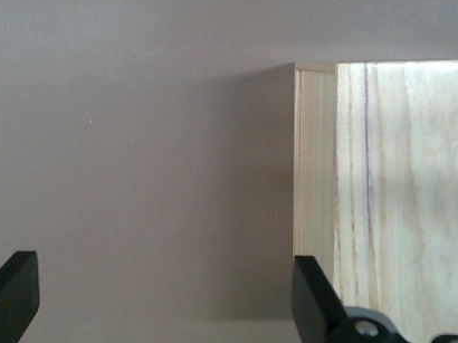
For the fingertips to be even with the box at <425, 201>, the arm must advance 0.28 meters.
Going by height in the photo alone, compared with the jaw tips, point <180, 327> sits lower.
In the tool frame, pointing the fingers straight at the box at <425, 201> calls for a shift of 0.25 meters right and 0.05 meters down.
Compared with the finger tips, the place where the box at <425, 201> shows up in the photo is higher.
